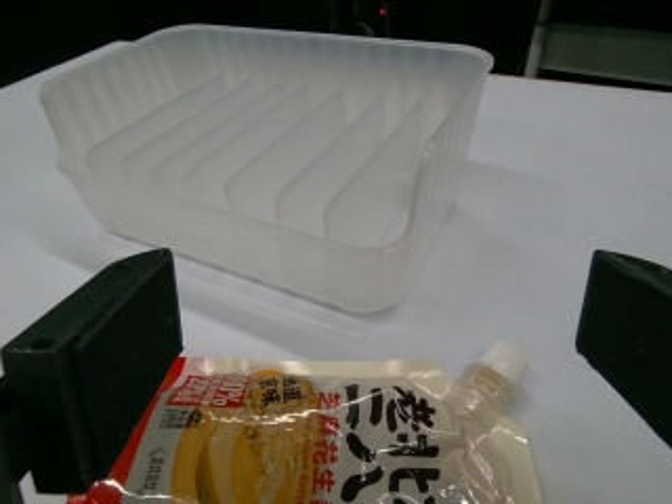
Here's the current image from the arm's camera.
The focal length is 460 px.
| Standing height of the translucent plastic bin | 9 cm. |
